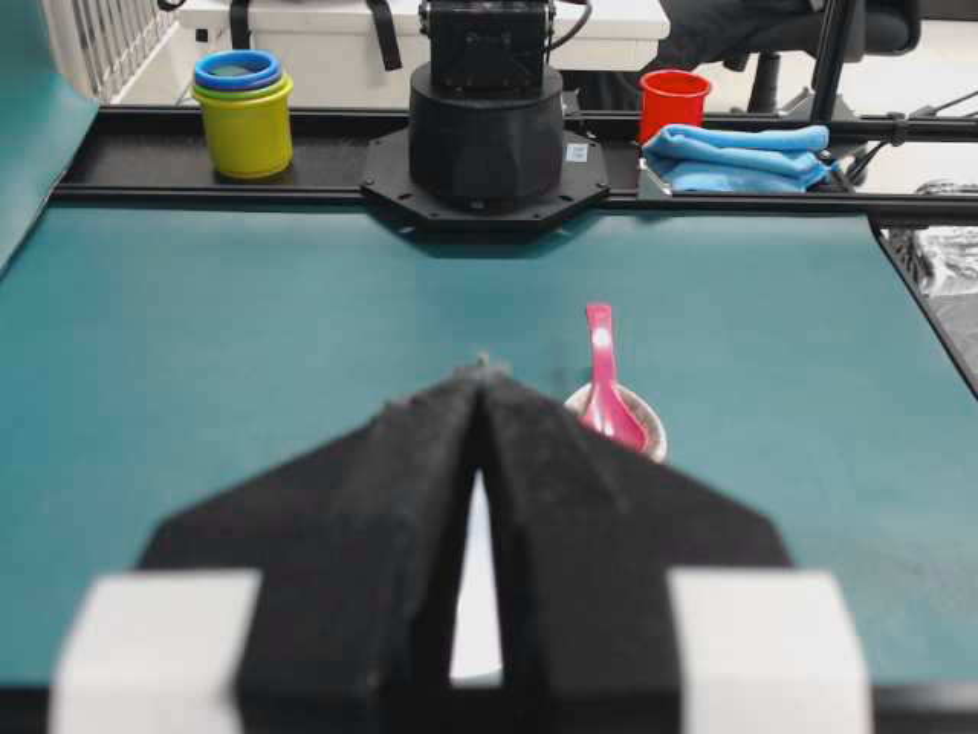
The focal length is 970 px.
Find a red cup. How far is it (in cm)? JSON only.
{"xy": [673, 103], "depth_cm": 86.0}
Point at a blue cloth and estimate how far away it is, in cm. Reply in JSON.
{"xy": [737, 153], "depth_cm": 82.1}
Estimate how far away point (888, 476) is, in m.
0.500
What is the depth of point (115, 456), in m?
0.503
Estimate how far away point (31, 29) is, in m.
0.788
